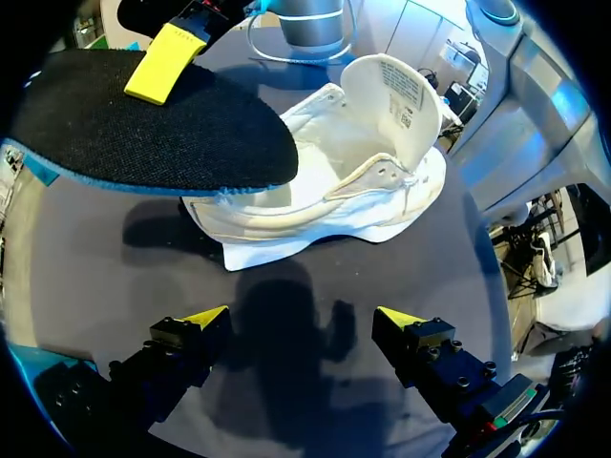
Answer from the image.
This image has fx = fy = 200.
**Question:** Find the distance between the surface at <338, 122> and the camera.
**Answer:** 15.0 cm

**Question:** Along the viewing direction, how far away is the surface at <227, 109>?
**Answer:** 8.5 cm

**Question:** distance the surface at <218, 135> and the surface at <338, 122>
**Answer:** 11.0 cm

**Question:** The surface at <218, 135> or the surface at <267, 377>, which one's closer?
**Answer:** the surface at <218, 135>

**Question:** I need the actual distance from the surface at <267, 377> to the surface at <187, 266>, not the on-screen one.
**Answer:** 13.2 cm

